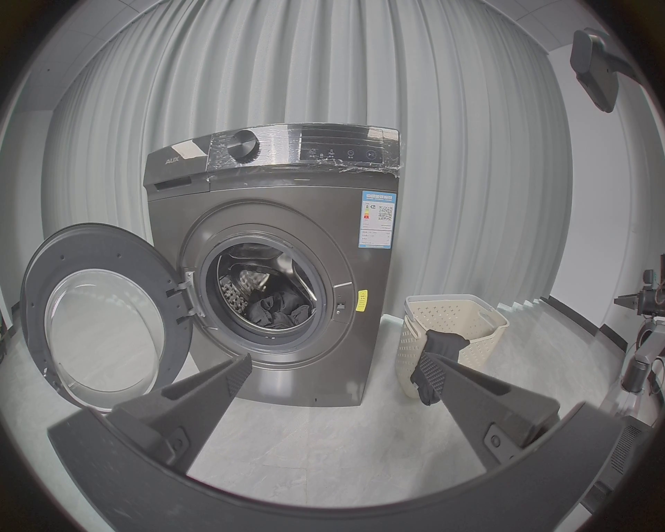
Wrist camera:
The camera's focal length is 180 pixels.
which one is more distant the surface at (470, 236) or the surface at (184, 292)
The surface at (470, 236)
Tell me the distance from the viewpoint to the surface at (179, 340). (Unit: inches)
13.9 inches
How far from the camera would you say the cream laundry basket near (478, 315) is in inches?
25.2 inches
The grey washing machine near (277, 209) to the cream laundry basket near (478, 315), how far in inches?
34.3 inches
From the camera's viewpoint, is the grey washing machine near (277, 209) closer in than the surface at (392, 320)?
Yes
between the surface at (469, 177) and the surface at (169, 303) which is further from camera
The surface at (469, 177)
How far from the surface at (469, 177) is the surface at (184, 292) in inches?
53.7 inches
